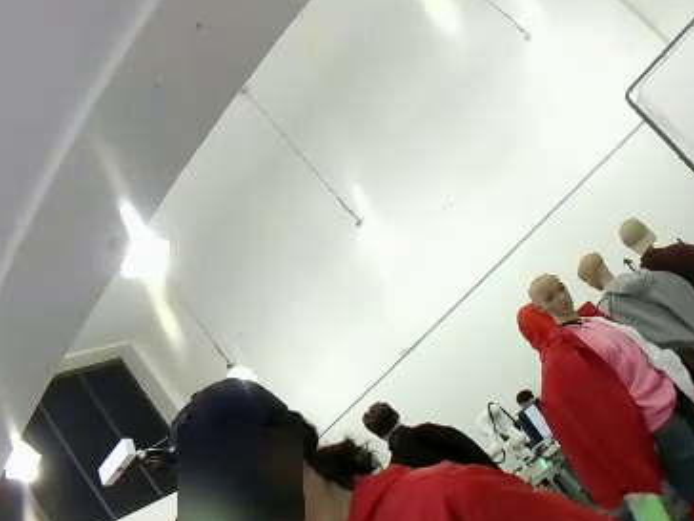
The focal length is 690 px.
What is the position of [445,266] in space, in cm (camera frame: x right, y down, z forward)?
(91.8, 4.9, 639.0)

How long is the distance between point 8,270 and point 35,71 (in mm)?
748

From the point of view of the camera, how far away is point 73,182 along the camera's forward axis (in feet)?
6.369

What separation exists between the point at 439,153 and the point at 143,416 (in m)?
4.512

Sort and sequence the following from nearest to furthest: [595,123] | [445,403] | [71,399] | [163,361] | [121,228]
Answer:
[121,228], [595,123], [445,403], [71,399], [163,361]

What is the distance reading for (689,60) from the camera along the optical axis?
3315 mm

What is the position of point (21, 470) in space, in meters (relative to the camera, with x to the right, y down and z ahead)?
(-2.844, 1.732, 5.277)

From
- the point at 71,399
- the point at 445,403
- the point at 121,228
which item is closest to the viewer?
the point at 121,228

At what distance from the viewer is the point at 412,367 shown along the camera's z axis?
6531 mm

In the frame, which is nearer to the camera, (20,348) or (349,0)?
(20,348)

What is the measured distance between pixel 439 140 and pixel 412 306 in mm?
1599

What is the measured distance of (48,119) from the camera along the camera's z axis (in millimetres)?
1691

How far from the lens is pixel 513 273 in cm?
615.8

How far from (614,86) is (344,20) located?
269.8 centimetres

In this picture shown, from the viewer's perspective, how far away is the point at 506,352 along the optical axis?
20.308 ft

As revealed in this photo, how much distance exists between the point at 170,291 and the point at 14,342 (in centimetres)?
537.6

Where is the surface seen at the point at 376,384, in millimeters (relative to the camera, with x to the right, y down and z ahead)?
(286, 1224, 6703)

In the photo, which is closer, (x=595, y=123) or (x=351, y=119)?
(x=595, y=123)

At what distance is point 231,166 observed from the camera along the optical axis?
7.187 m

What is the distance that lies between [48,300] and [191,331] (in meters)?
5.383

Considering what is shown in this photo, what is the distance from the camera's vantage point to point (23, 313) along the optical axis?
7.358 feet

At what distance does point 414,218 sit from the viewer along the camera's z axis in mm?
6472

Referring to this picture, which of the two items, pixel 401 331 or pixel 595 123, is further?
pixel 401 331
